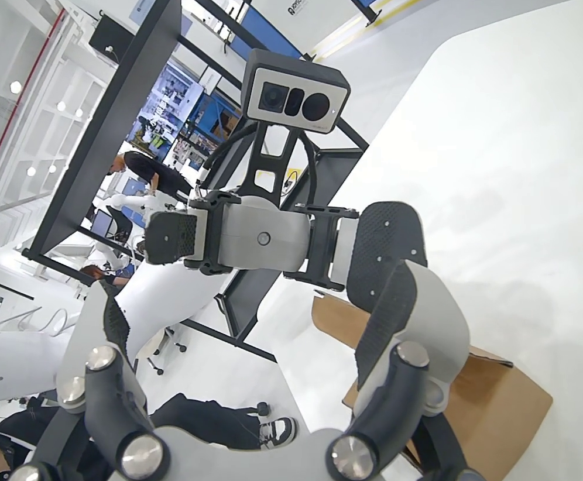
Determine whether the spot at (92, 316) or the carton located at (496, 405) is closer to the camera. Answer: The spot at (92, 316)
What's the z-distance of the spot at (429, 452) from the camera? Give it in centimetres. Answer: 7.4cm
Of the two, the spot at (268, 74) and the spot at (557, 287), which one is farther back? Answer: The spot at (557, 287)
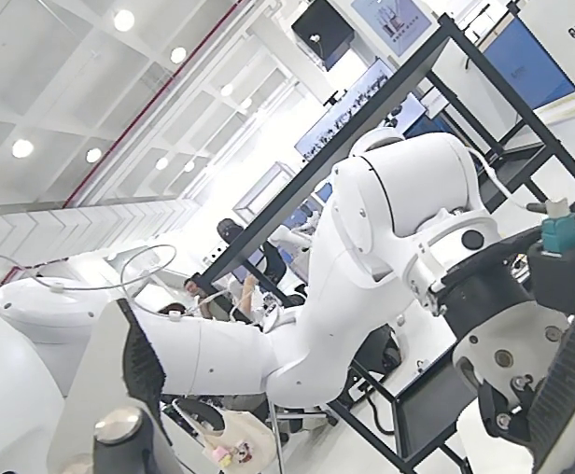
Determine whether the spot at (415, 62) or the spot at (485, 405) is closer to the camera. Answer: The spot at (485, 405)
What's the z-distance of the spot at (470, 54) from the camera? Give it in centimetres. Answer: 86.5cm
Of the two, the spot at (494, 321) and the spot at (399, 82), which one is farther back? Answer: The spot at (399, 82)
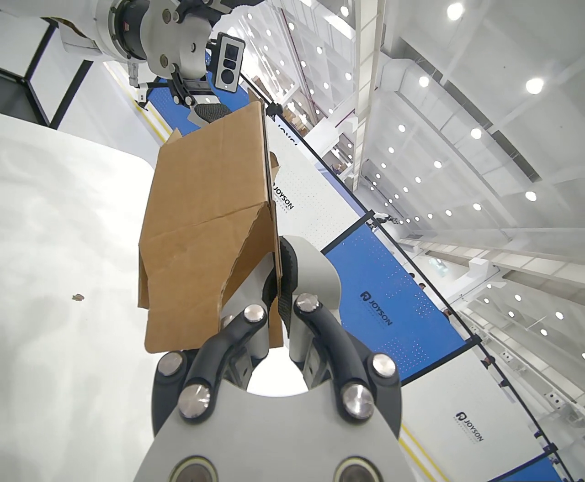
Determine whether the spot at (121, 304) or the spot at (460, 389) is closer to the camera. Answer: The spot at (121, 304)
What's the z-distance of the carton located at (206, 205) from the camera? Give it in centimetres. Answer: 10.8cm
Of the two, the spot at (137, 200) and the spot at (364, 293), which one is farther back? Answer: The spot at (364, 293)
